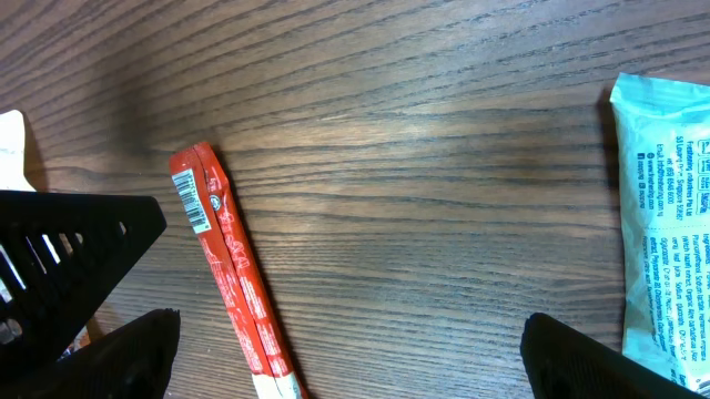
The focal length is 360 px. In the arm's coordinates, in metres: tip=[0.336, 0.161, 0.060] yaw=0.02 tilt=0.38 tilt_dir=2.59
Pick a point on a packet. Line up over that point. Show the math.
Packet: pixel (661, 106)
Going straight down, the gripper lands at: (402, 244)
Error right in the image ≈ 0.077 m
Error up in the image ≈ 0.057 m
Image right, in the arm's axes = (cos(yaw), sin(yaw)) = (cos(0.02), sin(0.02)) = (1.000, 0.020)
Image up, in the arm's axes = (-sin(yaw), cos(yaw)) = (-0.020, 1.000)
Move = error right × image right + error up × image up = 0.077 × (1.000, 0.020) + 0.057 × (-0.020, 1.000) = (0.076, 0.059) m
Target = tip + move = (0.336, 0.161) + (0.076, 0.059) = (0.412, 0.220) m
Length of the move = √(0.076² + 0.059²) = 0.096 m
Lined up before moving (within 0.02 m)? 0.096 ≥ 0.02, so no
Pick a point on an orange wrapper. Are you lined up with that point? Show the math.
Orange wrapper: pixel (201, 181)
Going straight down, the gripper lands at: (402, 244)
Error right in the image ≈ -0.099 m
Error up in the image ≈ 0.023 m
Image right, in the arm's axes = (cos(yaw), sin(yaw)) = (cos(0.02), sin(0.02)) = (1.000, 0.020)
Image up, in the arm's axes = (-sin(yaw), cos(yaw)) = (-0.020, 1.000)
Move = error right × image right + error up × image up = -0.099 × (1.000, 0.020) + 0.023 × (-0.020, 1.000) = (-0.099, 0.021) m
Target = tip + move = (0.336, 0.161) + (-0.099, 0.021) = (0.237, 0.182) m
Length of the move = √((-0.099)² + 0.021²) = 0.101 m
Lined up (within 0.02 m)? 0.101 ≥ 0.02, so no
